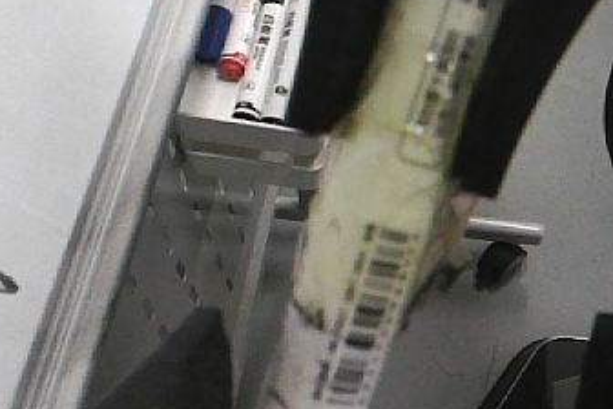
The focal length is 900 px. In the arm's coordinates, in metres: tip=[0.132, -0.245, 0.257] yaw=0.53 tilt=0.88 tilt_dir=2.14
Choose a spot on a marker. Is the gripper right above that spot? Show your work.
Marker: pixel (371, 263)
Going straight down, the gripper lands at: (406, 374)
Offset right in the picture ≈ -0.004 m
Offset up in the picture ≈ 0.007 m
Picture right, in the arm's axes = (cos(yaw), sin(yaw)) = (cos(0.53), sin(0.53)) = (0.863, 0.506)
Picture up, in the arm's axes = (-sin(yaw), cos(yaw)) = (-0.506, 0.863)
Move = offset right × picture right + offset up × picture up = -0.004 × (0.863, 0.506) + 0.007 × (-0.506, 0.863) = (-0.007, 0.004) m
Goal = tip + move = (0.132, -0.245) + (-0.007, 0.004) = (0.125, -0.241) m
Distance to move = √((-0.007)² + 0.004²) = 0.008 m
Lined up (within 0.02 m)? 0.008 < 0.02, so yes
